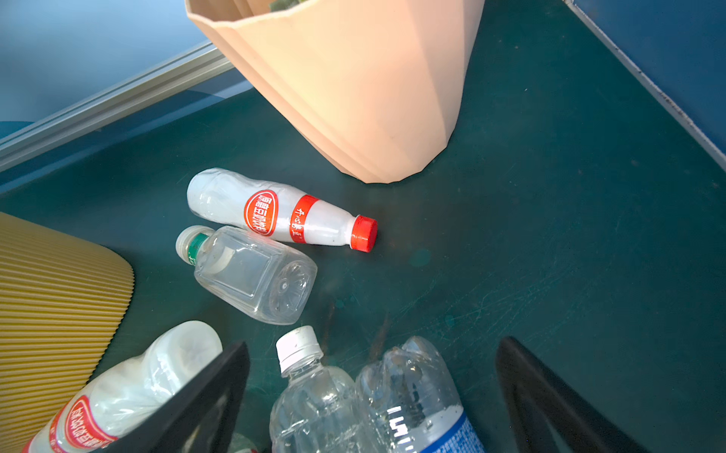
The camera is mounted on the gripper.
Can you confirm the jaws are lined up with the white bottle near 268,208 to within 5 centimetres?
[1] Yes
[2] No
[2]
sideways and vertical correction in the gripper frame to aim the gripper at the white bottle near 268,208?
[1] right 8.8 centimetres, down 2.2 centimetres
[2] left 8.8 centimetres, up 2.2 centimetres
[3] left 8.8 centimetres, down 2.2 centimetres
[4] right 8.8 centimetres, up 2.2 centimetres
[3]
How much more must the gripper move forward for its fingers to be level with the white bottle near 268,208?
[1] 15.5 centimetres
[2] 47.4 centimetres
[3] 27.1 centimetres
[1]
